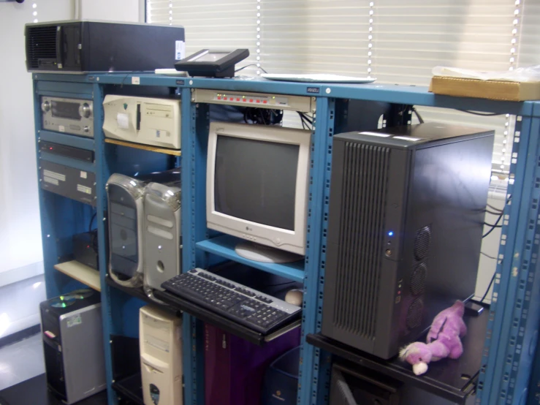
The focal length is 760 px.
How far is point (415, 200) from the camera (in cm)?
180.5
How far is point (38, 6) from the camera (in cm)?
324.6
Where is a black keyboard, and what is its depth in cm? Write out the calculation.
Position in the image: (233, 300)
Edge pixels: (169, 280), (293, 319)
Apparent span = sqrt((293 - 169)^2 + (319 - 280)^2) = 130 px
Real span ≈ 37.2 cm
Depth = focal length * real span / apparent span = 760 * 37.2 / 130 = 217.5 cm
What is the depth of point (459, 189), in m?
1.948
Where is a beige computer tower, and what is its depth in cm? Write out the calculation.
Position in the image: (161, 357)
Edge pixels: (156, 308), (164, 404)
Apparent span = sqrt((164 - 156)^2 + (404 - 308)^2) = 96 px
Real span ≈ 32.2 cm
Depth = focal length * real span / apparent span = 760 * 32.2 / 96 = 254.9 cm
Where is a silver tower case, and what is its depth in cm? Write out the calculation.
Position in the image: (161, 234)
Edge pixels: (158, 288), (163, 184)
Apparent span = sqrt((163 - 158)^2 + (288 - 184)^2) = 104 px
Real span ≈ 33.5 cm
Depth = focal length * real span / apparent span = 760 * 33.5 / 104 = 244.8 cm
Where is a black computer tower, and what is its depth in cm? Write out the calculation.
Position in the image: (403, 230)
Edge pixels: (364, 349), (438, 125)
Apparent span = sqrt((438 - 364)^2 + (349 - 125)^2) = 236 px
Real span ≈ 57.9 cm
Depth = focal length * real span / apparent span = 760 * 57.9 / 236 = 186.5 cm
